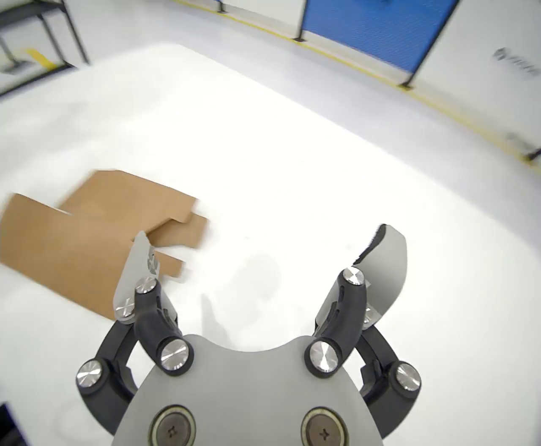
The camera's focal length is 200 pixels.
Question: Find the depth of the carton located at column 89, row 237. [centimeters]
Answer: 21.1 centimeters

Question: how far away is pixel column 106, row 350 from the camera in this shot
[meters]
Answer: 0.077 meters

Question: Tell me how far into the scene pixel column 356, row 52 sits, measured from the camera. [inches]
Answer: 86.5 inches

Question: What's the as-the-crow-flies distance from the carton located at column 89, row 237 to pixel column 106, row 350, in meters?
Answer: 0.183 meters

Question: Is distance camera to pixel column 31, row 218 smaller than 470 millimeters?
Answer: yes

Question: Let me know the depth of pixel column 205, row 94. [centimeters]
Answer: 43.1 centimeters

